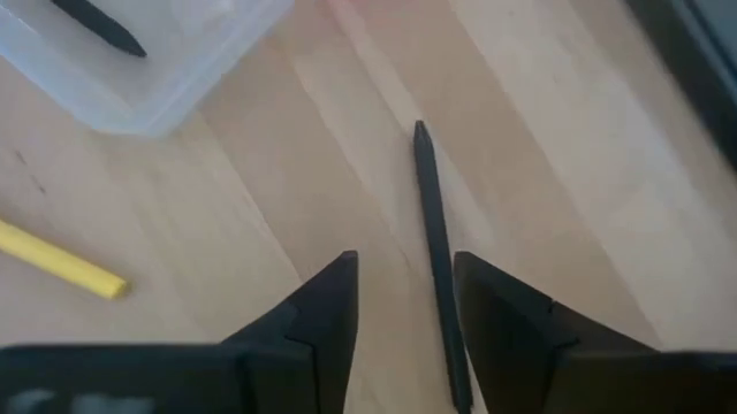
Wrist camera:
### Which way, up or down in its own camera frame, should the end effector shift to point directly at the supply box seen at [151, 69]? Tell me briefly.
Up in the wrist-cam view.

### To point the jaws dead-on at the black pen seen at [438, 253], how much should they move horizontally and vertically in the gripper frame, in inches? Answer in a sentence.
Shift 0.9 inches to the right and 1.2 inches down.

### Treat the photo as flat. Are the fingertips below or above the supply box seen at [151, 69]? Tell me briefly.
In the photo, the fingertips are below the supply box seen at [151, 69].

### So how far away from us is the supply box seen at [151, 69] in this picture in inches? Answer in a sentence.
Its depth is about 6.6 inches.

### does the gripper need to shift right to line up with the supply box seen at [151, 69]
No.

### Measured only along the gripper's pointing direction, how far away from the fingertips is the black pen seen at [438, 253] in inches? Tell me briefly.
About 2.5 inches, forward only.

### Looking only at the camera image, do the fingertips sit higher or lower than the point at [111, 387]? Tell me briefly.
The fingertips are higher in the camera image.

